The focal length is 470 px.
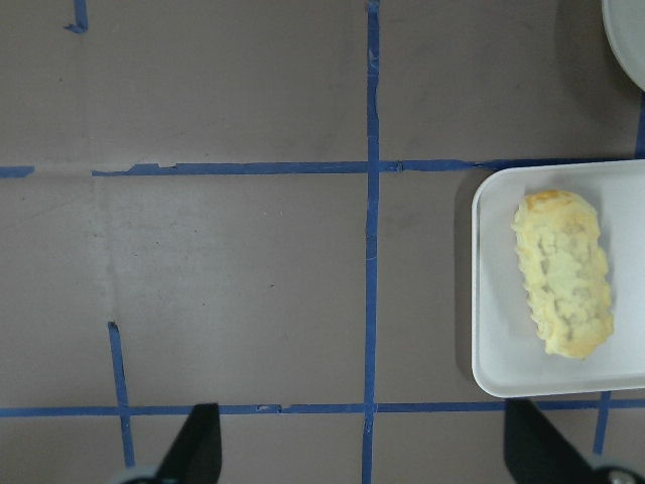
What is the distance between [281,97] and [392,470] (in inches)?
15.25

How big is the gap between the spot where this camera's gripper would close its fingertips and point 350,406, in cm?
32.9

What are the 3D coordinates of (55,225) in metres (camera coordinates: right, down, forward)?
(-0.245, -0.015, 0.427)

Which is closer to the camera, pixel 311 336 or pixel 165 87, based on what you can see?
pixel 165 87

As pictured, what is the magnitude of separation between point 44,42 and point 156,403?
34.6 cm

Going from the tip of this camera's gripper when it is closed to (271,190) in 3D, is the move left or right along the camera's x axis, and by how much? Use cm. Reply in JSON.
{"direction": "left", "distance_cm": 5.9}

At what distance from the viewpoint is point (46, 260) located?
43.5 centimetres

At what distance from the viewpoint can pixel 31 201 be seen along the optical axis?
42.2 cm

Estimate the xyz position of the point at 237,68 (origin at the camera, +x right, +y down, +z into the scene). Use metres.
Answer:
(-0.074, -0.148, 0.398)

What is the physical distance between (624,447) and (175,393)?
1.522 feet

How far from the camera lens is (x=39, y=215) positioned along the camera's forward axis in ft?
1.395

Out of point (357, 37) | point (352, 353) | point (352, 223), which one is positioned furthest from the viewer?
point (352, 353)

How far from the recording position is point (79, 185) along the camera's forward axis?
1.375ft

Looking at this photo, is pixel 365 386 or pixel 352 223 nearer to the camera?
pixel 352 223

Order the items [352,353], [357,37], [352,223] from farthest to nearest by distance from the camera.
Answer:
[352,353]
[352,223]
[357,37]

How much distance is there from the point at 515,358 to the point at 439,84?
0.269 meters

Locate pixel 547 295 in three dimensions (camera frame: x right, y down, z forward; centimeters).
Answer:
(19.0, 4.6, 40.0)

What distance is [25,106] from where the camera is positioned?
0.403 meters

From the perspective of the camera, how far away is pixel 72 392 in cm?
46.6

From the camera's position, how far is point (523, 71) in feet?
1.309

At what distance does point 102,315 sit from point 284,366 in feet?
0.595

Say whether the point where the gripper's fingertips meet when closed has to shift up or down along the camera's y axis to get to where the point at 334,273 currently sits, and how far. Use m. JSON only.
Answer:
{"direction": "up", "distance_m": 0.028}

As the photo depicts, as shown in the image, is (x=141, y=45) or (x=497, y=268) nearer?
(x=141, y=45)

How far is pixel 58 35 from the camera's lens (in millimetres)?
391

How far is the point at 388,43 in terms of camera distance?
15.49 inches

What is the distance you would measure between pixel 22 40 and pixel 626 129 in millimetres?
525

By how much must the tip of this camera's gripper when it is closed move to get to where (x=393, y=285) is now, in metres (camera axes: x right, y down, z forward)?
(0.053, -0.016, 0.282)
